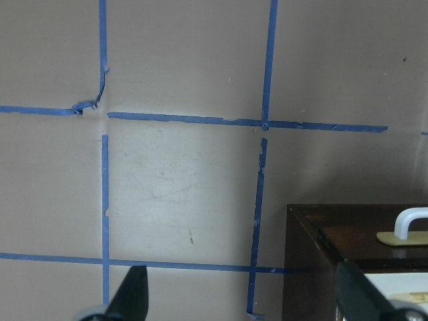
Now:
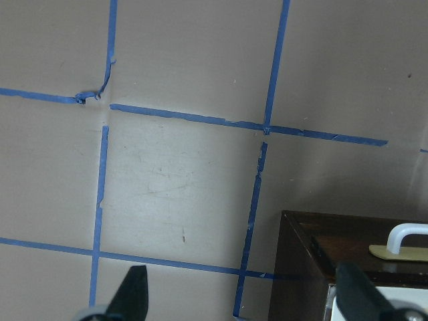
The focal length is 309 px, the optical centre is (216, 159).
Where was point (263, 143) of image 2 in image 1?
[263, 139]
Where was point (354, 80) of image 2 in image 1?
[349, 68]
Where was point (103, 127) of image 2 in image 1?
[103, 136]
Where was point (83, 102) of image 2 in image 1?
[80, 113]
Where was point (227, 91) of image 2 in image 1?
[222, 90]
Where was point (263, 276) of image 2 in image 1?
[273, 271]
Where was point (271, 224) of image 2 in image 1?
[278, 219]
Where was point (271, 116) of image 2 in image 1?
[269, 111]
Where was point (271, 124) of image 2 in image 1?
[269, 119]
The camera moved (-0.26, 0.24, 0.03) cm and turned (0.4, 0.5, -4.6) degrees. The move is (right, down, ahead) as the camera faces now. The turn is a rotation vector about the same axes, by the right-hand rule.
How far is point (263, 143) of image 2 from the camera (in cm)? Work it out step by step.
Match in image 1: (263, 139)
Lens distortion: small
With the camera's turn undone = (263, 139) rotated by (-0.4, -0.5, 4.6) degrees = (262, 145)
Disparity in y = 145 - 143 = 2 px, too small to triangulate
Depth by eye ≈ 46.8 cm
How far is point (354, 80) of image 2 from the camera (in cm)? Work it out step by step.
Match in image 1: (349, 68)
Lens distortion: small
With the camera's turn undone = (349, 68) rotated by (-0.4, -0.5, 4.6) degrees = (352, 81)
Disparity in x = 352 - 354 = -2 px, too small to triangulate
Depth by eye ≈ 45.0 cm
